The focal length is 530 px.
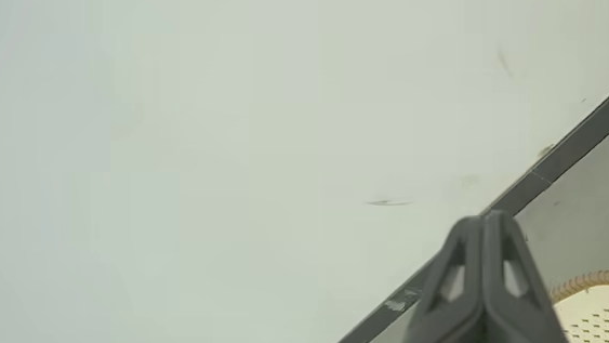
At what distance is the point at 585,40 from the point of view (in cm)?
53.6

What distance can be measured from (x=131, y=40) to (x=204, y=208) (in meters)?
0.24

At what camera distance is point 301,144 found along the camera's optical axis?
26.19 inches

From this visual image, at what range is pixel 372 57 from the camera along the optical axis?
576 millimetres

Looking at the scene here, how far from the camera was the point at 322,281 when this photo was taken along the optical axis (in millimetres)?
866

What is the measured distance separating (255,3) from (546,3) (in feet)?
0.92

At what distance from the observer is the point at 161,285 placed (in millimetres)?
879

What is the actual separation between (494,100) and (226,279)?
489mm

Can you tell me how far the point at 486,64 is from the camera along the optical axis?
56.9cm

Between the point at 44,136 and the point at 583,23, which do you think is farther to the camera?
the point at 44,136

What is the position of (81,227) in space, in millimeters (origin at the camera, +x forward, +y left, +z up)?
(788, 278, -74)

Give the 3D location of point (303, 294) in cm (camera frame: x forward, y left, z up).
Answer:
(89.4, 0.2, -19.8)

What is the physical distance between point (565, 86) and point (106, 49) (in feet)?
1.56

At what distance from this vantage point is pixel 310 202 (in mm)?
739

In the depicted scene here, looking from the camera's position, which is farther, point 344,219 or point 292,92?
point 344,219

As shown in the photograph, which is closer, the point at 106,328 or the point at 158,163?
the point at 158,163

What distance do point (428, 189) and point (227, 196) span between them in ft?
0.84

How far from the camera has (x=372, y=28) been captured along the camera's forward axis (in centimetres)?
55.1

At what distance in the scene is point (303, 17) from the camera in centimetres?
55.0

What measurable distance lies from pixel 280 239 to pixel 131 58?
0.31 m

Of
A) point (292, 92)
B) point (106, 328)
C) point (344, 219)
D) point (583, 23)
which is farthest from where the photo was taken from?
point (106, 328)

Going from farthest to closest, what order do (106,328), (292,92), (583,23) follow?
(106,328), (292,92), (583,23)

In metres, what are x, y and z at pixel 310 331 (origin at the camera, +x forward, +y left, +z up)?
(0.977, -0.010, -0.283)
